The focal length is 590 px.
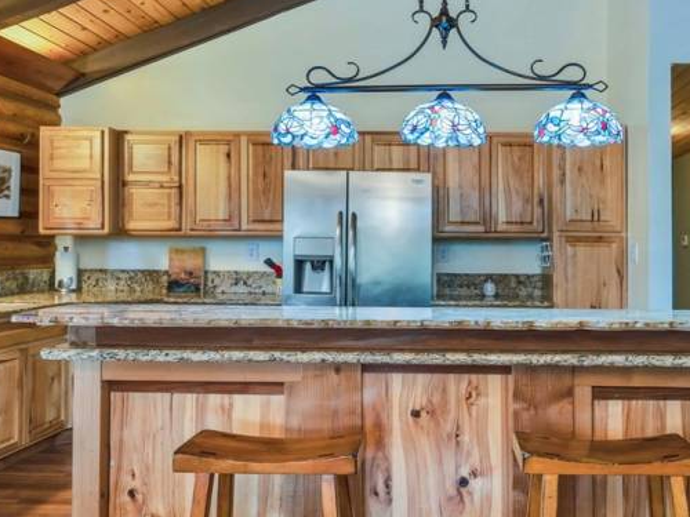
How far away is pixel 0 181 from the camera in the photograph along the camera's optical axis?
4.30 m

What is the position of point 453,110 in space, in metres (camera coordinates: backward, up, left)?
(-1.98, 0.50, -0.37)

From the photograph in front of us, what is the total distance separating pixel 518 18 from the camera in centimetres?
444

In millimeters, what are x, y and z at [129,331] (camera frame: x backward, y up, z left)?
(-1895, -223, 645)

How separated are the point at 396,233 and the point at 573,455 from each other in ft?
8.00

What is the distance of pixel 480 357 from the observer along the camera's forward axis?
5.46 feet

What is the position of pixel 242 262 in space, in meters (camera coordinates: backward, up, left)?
(-4.69, -0.03, 0.77)

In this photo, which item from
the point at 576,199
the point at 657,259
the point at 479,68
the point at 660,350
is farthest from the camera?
the point at 479,68

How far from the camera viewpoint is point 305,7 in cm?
465

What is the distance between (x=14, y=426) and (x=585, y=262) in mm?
3550

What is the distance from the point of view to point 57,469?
3500 millimetres

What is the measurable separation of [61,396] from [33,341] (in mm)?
485

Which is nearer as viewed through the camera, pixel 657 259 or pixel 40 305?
pixel 657 259

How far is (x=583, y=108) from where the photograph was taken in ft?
6.23

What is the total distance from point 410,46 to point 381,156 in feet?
3.45

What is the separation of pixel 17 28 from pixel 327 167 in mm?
2139

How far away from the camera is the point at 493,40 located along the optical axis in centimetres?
447

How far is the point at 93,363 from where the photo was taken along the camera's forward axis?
1931 mm

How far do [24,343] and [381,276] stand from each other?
2.08 meters

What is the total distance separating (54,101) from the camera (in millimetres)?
4798

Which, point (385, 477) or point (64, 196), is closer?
point (385, 477)

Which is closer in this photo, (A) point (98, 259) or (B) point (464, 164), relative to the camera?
(B) point (464, 164)

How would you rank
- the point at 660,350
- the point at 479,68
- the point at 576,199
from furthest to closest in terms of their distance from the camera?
the point at 479,68, the point at 576,199, the point at 660,350
